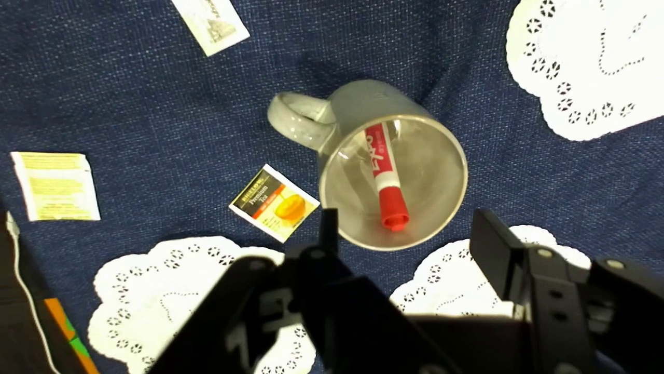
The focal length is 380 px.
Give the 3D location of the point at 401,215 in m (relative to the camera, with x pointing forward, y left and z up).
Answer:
(0.221, -0.039, -0.016)

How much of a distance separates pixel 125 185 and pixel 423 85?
0.267 metres

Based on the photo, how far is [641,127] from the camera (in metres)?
0.359

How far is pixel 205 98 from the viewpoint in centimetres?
30.1

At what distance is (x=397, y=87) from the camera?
0.314 m

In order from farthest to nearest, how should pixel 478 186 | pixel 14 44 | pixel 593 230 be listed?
pixel 593 230 > pixel 478 186 > pixel 14 44

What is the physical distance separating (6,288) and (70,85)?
132.2cm

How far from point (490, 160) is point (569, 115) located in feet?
0.256

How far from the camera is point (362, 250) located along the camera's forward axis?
1.268ft

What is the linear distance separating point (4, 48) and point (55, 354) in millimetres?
1506

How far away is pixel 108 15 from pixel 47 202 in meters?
0.168

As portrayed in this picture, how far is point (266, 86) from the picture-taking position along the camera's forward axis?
30.2 centimetres

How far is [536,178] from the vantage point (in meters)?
0.372

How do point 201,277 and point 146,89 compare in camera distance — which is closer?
point 146,89

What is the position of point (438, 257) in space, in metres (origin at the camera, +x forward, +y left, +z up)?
(0.401, -0.109, -0.073)

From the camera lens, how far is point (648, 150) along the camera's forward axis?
371mm

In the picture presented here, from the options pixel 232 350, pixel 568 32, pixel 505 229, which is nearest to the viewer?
pixel 232 350

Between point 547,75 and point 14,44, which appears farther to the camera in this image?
point 547,75

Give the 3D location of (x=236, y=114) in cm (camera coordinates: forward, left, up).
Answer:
(30.9, 8.0, 6.0)

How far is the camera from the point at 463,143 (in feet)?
1.133

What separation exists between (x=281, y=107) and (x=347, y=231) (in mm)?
80

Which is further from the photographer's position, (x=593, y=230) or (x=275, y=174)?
(x=593, y=230)

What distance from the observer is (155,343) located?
41.3 centimetres
